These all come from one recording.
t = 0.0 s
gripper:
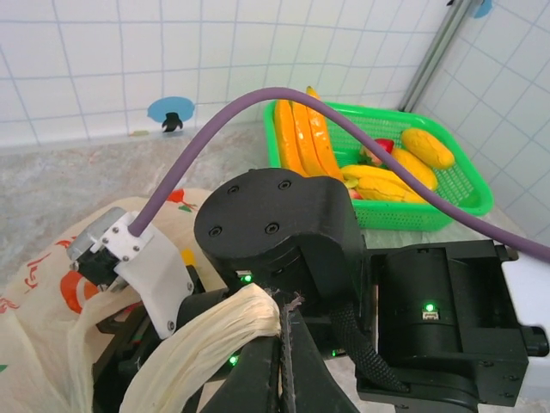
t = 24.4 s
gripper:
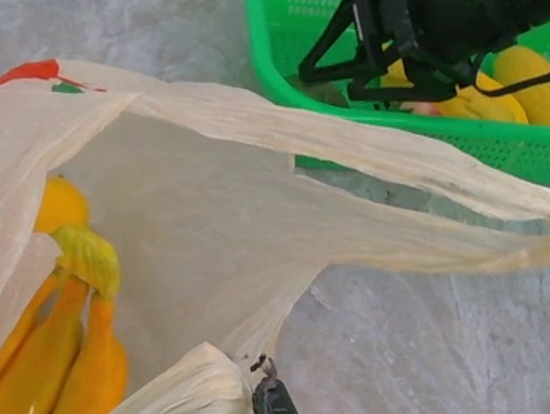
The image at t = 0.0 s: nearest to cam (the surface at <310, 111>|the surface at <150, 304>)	the surface at <150, 304>
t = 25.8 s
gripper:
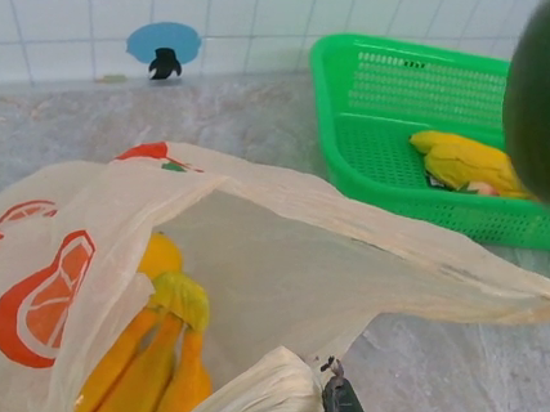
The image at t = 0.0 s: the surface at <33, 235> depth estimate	45.2 centimetres
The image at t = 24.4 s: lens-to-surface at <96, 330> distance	30.8 centimetres
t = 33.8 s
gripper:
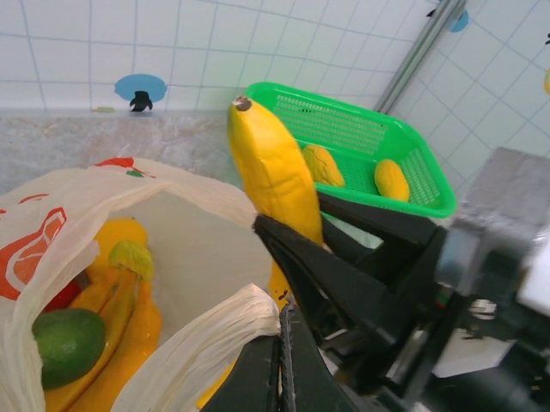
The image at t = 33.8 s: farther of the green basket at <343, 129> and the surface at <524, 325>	the green basket at <343, 129>
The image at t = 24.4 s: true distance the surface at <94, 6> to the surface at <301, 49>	21.2 centimetres
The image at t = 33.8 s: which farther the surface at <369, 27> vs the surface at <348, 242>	the surface at <369, 27>
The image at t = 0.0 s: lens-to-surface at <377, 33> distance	72.4 centimetres
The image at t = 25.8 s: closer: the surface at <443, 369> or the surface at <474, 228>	the surface at <443, 369>
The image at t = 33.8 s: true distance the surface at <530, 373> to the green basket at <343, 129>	59.9 centimetres
